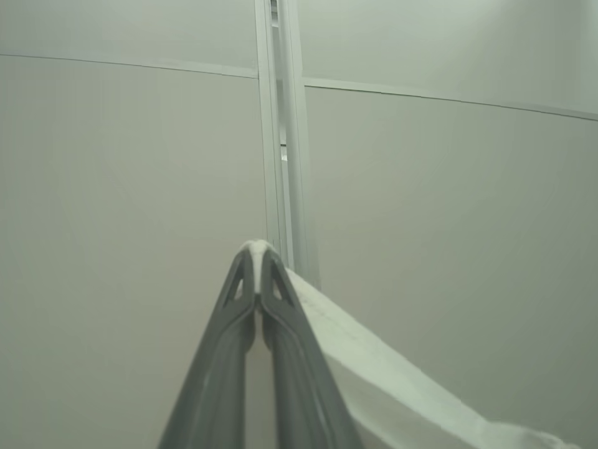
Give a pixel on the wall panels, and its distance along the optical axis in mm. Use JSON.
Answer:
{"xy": [50, 218], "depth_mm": 349}

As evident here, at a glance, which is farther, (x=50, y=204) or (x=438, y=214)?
(x=438, y=214)

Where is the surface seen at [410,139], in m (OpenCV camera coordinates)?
(0.191, -0.148, 0.562)

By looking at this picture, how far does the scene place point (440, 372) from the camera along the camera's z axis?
503 millimetres

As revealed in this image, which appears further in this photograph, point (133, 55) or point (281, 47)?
point (281, 47)

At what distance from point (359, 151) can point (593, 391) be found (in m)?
0.65

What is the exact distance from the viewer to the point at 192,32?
18.80 inches

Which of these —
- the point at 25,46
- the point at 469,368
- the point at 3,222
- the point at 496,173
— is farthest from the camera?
the point at 496,173

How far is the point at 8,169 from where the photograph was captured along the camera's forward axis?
34.5cm

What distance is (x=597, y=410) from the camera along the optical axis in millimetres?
596

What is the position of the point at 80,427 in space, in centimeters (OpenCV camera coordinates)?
(-25.0, 23.3, 30.6)

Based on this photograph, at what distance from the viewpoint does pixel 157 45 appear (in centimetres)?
45.3

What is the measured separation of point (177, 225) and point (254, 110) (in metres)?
0.22

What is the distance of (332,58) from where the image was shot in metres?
0.55

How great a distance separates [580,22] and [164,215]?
1030 millimetres

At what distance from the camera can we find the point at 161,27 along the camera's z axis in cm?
46.2

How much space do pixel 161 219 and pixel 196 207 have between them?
5.0cm

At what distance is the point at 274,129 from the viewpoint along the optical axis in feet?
1.56
